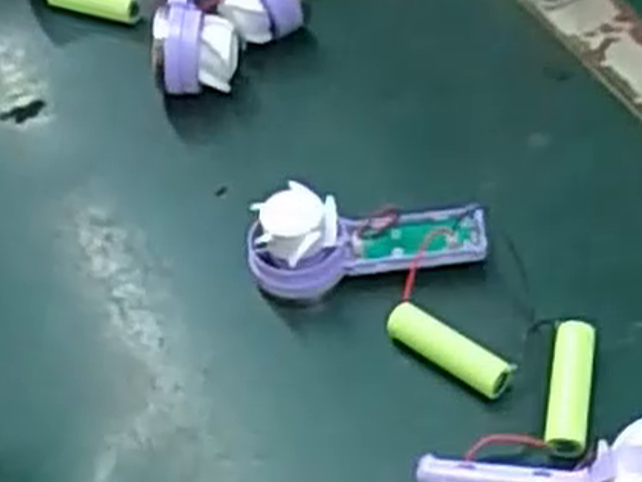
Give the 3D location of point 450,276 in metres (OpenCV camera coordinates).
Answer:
(0.053, 0.014, 0.482)

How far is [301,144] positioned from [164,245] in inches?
3.30

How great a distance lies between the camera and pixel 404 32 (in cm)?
59.8

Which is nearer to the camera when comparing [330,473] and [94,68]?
[330,473]

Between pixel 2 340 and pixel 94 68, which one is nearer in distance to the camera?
pixel 2 340

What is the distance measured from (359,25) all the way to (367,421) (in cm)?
24.6

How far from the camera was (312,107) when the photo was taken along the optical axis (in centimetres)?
57.5

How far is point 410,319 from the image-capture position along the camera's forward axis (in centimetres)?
45.8

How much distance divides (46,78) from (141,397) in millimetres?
224

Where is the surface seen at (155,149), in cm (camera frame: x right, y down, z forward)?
(-7.9, -4.4, 56.9)

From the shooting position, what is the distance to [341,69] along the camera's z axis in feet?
1.94

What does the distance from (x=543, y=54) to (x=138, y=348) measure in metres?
0.24

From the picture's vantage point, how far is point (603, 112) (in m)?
0.55

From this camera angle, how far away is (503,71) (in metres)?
0.56

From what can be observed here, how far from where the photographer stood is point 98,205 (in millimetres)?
550

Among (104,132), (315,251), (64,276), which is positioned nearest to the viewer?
(315,251)

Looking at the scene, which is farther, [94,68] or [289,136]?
[94,68]

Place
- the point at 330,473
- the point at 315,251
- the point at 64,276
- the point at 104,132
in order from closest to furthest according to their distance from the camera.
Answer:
the point at 330,473, the point at 315,251, the point at 64,276, the point at 104,132

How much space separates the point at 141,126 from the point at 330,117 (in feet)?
0.30

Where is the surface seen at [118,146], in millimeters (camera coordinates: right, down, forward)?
(-97, -45, 572)

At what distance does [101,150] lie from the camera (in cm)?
57.5

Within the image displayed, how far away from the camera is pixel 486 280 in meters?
0.48

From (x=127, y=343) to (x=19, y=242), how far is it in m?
0.09
